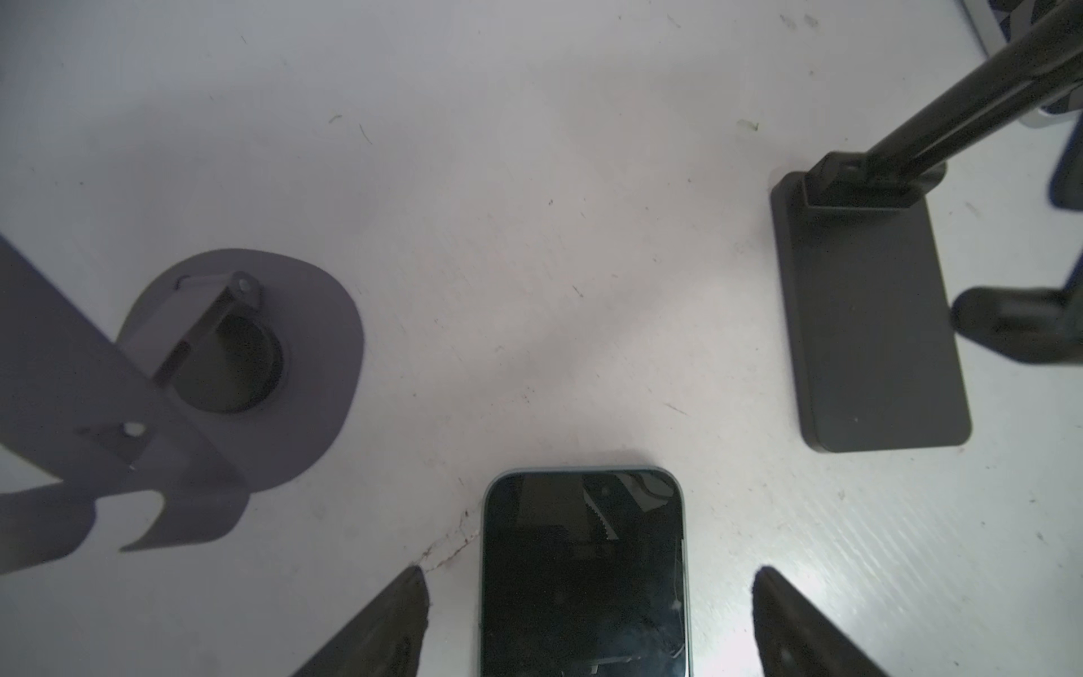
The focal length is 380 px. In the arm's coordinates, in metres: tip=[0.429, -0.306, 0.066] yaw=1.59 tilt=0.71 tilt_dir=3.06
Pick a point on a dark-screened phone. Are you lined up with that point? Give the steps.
Dark-screened phone: at (583, 574)
Where the gripper would land if lowered straight down: (561, 540)
Error right in the picture ~ 0.008 m
Error up in the picture ~ -0.010 m
Picture right, in the arm's axes = (cos(yaw), sin(yaw)) = (cos(1.59), sin(1.59)) = (-0.019, 1.000)
Picture up, in the arm's axes = (-sin(yaw), cos(yaw)) = (-1.000, -0.019)
Move = error right * picture right + error up * picture up = 0.008 * (-0.019, 1.000) + (-0.010) * (-1.000, -0.019) = (0.010, 0.008) m
Target = tip + move = (0.429, -0.306) + (0.010, 0.008) = (0.439, -0.298) m
Length of the move = sqrt(0.010**2 + 0.008**2) = 0.013 m
Lined up (within 0.02 m)? 0.013 < 0.02, so yes
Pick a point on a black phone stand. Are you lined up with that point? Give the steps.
Black phone stand: at (866, 316)
Where the gripper would land if lowered straight down: (561, 540)
Error right in the picture ~ 0.131 m
Error up in the picture ~ 0.083 m
Picture right, in the arm's axes = (cos(yaw), sin(yaw)) = (cos(1.59), sin(1.59)) = (-0.019, 1.000)
Picture up, in the arm's axes = (-sin(yaw), cos(yaw)) = (-1.000, -0.019)
Move = error right * picture right + error up * picture up = 0.131 * (-0.019, 1.000) + 0.083 * (-1.000, -0.019) = (-0.085, 0.129) m
Target = tip + move = (0.429, -0.306) + (-0.085, 0.129) = (0.344, -0.177) m
Length of the move = sqrt((-0.085)**2 + 0.129**2) = 0.154 m
Lined up (within 0.02 m)? 0.154 >= 0.02, so no
